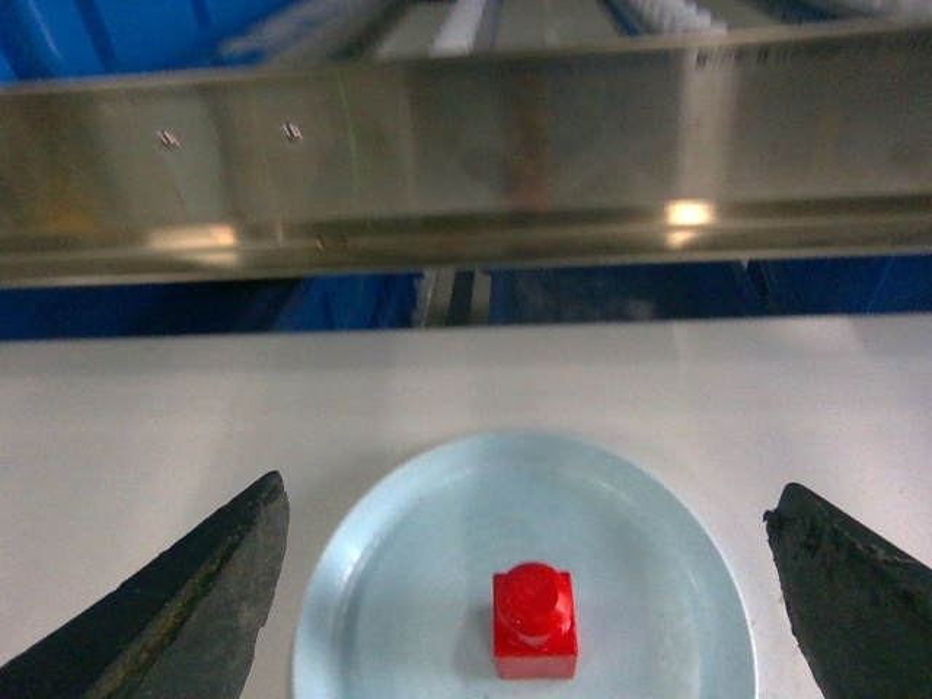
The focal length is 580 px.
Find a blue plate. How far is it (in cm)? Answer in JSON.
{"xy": [421, 584], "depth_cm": 25.8}
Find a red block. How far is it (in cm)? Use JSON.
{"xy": [535, 621], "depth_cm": 19.7}
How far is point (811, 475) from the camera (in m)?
0.285
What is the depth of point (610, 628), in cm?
23.9
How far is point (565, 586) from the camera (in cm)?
20.8
